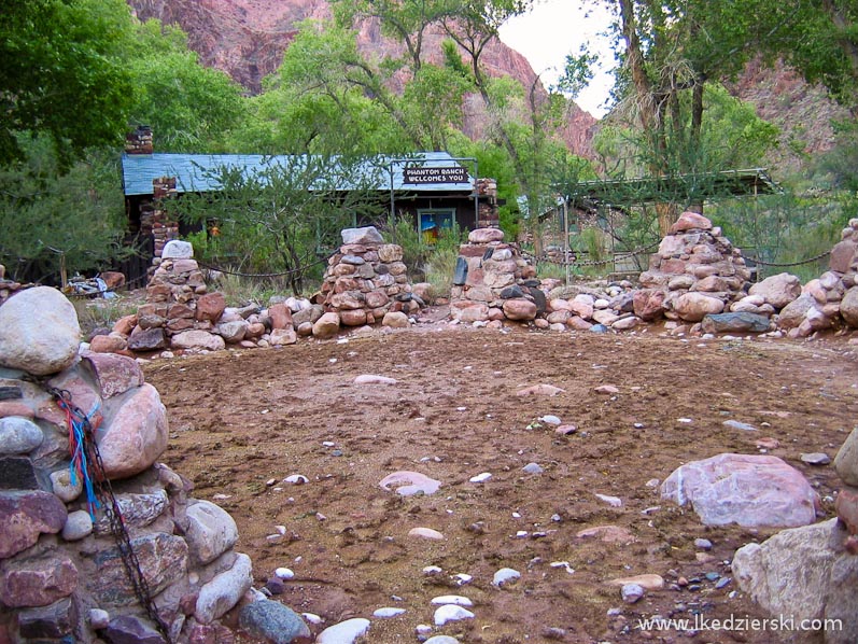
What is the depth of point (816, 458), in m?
4.26
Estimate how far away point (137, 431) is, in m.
2.57
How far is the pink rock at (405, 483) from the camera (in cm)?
424.2
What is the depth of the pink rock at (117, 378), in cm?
269.1
